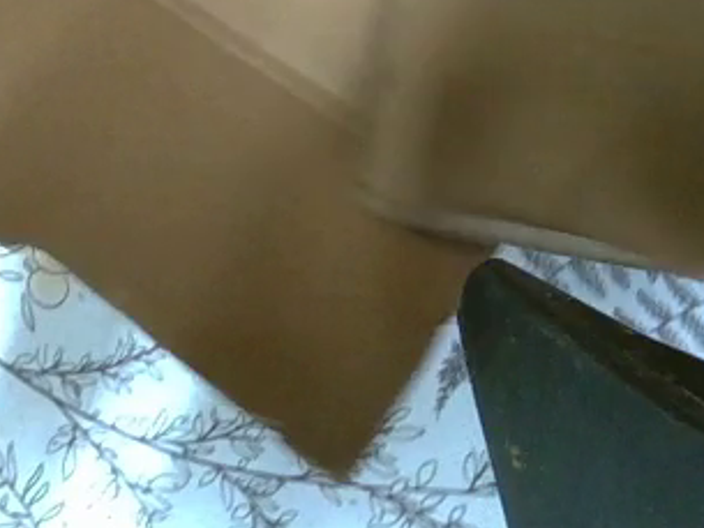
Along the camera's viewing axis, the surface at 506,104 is 18.5 cm out.
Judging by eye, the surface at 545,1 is 18.7 cm from the camera.
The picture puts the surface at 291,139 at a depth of 18.7 cm.
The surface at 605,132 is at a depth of 18.3 cm.
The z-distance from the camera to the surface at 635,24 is 18.6 cm.
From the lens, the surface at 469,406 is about 18.8 cm away.
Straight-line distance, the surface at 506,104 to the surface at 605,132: 1.7 cm.
